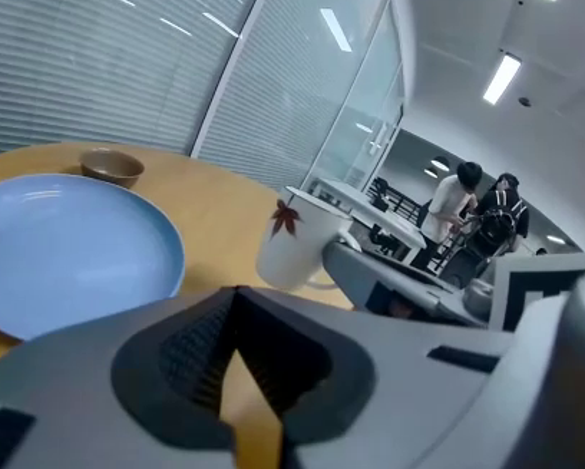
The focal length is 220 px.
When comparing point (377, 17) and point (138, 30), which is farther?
point (377, 17)

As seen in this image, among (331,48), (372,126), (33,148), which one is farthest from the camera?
(372,126)

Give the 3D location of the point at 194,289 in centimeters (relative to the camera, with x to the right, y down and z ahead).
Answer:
(-11.7, 7.2, 25.1)

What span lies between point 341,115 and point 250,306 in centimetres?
179.6

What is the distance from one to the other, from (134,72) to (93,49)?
0.133 metres

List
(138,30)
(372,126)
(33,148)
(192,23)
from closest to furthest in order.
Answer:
(33,148), (138,30), (192,23), (372,126)

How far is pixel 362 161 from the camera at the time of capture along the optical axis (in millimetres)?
2818

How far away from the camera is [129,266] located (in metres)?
0.208

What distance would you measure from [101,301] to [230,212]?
33.6 centimetres

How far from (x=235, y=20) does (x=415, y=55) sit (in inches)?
126.40

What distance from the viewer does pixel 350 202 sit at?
178.6 cm

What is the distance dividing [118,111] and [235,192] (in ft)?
1.433

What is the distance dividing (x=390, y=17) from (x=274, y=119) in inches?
63.48

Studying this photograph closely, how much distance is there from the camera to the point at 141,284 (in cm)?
20.1

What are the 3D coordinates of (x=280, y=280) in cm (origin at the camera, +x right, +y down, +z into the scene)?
(-1.2, 4.8, 23.2)

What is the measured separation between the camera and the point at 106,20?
23.2 cm

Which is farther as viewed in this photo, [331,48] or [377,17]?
[377,17]

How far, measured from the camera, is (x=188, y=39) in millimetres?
436

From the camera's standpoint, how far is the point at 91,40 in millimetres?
238

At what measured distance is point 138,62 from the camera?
0.373 meters

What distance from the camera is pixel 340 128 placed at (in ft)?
5.513

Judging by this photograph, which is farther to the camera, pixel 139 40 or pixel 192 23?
pixel 192 23

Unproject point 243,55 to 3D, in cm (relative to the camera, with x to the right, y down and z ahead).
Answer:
(-14.9, -65.4, 61.0)
